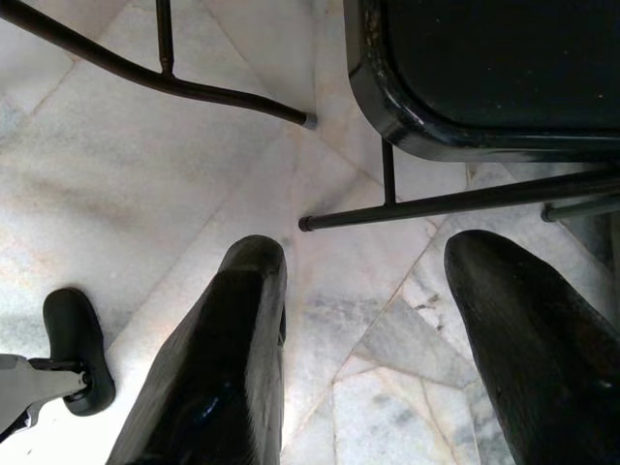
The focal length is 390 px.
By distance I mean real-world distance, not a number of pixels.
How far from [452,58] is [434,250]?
464 mm

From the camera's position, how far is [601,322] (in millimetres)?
64

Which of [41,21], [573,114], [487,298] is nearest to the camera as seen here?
[487,298]

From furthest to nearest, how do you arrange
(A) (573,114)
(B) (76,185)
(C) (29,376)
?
1. (B) (76,185)
2. (C) (29,376)
3. (A) (573,114)

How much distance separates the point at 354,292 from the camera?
25.47 inches

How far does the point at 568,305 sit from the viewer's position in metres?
0.067

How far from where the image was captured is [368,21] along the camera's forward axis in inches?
8.94

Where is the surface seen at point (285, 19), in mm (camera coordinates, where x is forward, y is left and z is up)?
(638, 40, 340)

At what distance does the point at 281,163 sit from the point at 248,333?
0.586m

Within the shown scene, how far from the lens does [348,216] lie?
0.546 meters

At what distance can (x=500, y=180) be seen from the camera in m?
0.680

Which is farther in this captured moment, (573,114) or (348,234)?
(348,234)

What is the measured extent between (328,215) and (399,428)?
37.7 cm

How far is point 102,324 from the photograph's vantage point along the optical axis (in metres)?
0.594

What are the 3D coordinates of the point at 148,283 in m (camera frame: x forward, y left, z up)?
(0.603, 0.248, -0.085)

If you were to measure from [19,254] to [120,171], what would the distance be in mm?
192

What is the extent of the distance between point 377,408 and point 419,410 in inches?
2.92

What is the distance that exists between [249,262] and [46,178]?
0.653 m

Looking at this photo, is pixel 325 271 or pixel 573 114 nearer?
pixel 573 114

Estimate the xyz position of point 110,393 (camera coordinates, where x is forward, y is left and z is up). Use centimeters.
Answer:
(58.5, 29.8, -24.8)

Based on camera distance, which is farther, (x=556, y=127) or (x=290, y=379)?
(x=290, y=379)

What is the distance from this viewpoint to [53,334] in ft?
1.858

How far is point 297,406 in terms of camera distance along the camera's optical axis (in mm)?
630
